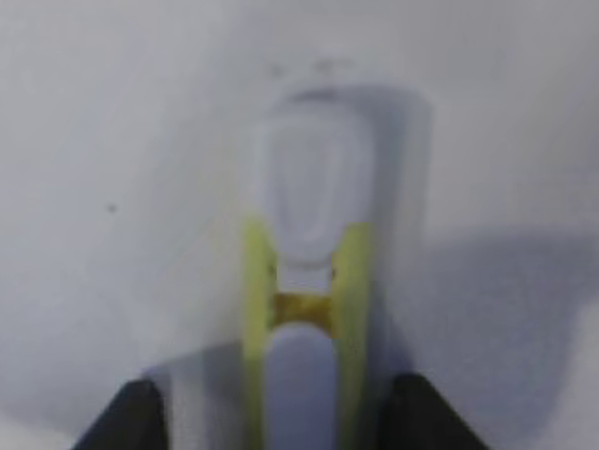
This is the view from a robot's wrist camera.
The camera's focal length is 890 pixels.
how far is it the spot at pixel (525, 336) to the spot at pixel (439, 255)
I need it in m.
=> Close to 0.015 m.
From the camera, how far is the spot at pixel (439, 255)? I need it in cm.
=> The spot at pixel (439, 255) sits about 11.1 cm away.
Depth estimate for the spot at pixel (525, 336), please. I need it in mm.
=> Its depth is about 114 mm.
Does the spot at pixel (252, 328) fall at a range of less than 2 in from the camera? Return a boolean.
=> false
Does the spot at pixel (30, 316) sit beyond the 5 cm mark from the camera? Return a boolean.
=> true
